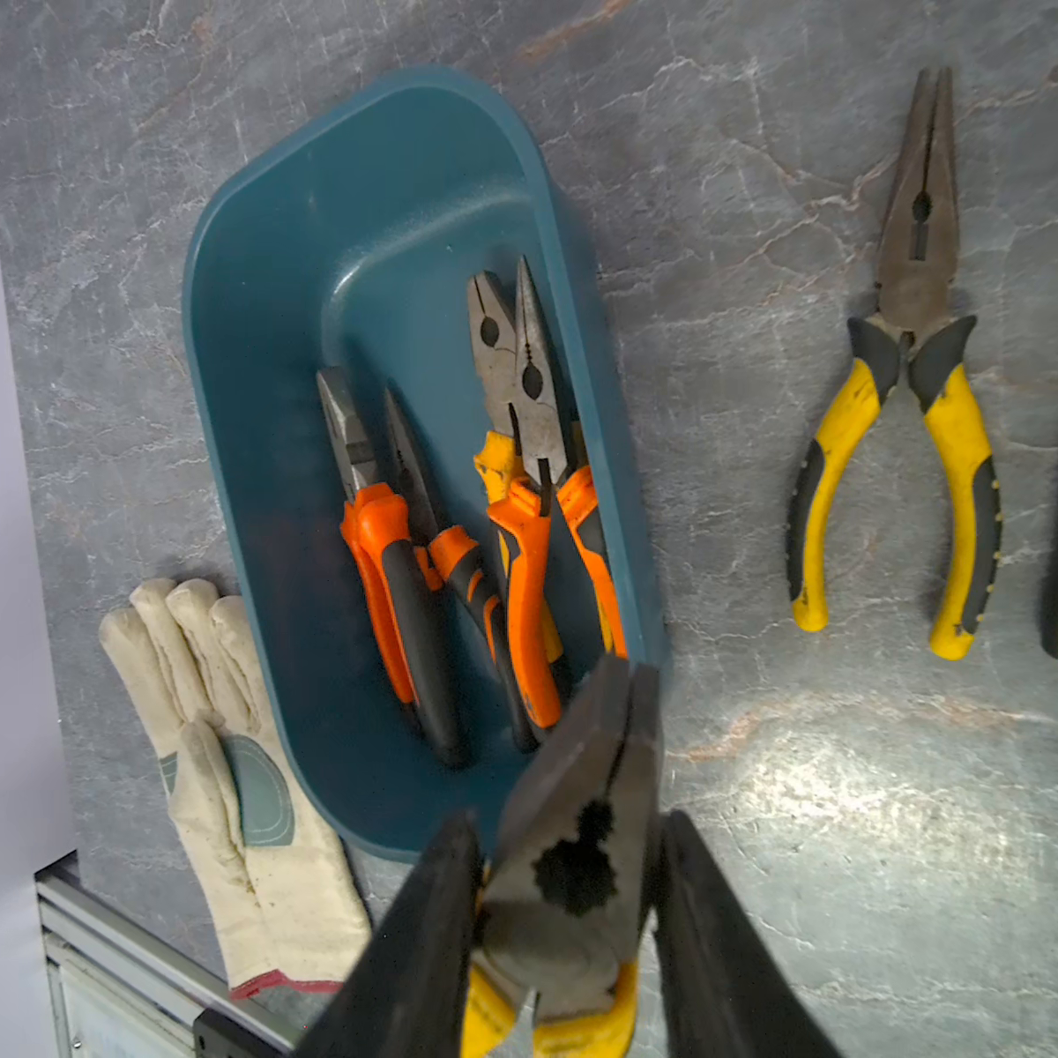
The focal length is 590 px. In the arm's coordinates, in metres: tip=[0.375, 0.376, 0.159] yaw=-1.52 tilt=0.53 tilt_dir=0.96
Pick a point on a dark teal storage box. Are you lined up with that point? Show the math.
Dark teal storage box: at (339, 244)
Spot straight below the gripper: (561, 853)
Error right in the picture ≈ -0.162 m
Error up in the picture ≈ 0.131 m
Picture right, in the arm's axes = (cos(yaw), sin(yaw)) = (cos(-1.52), sin(-1.52)) = (0.051, -0.999)
Picture up, in the arm's axes = (-sin(yaw), cos(yaw)) = (0.999, 0.051)
Move = error right × picture right + error up × picture up = -0.162 × (0.051, -0.999) + 0.131 × (0.999, 0.051) = (0.123, 0.169) m
Goal = tip + move = (0.375, 0.376) + (0.123, 0.169) = (0.498, 0.545) m
Distance to move = √(0.123² + 0.169²) = 0.209 m
Lined up (within 0.02 m)? 0.209 ≥ 0.02, so no
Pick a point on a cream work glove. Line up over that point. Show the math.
Cream work glove: at (264, 850)
Spot straight below the gripper: (561, 853)
Error right in the picture ≈ -0.261 m
Error up in the picture ≈ -0.177 m
Picture right, in the arm's axes = (cos(yaw), sin(yaw)) = (cos(-1.52), sin(-1.52)) = (0.051, -0.999)
Picture up, in the arm's axes = (-sin(yaw), cos(yaw)) = (0.999, 0.051)
Move = error right × picture right + error up × picture up = -0.261 × (0.051, -0.999) + (-0.177) × (0.999, 0.051) = (-0.190, 0.252) m
Goal = tip + move = (0.375, 0.376) + (-0.190, 0.252) = (0.185, 0.628) m
Distance to move = √((-0.190)² + 0.252²) = 0.316 m
Lined up already (within 0.02 m)? 0.316 ≥ 0.02, so no
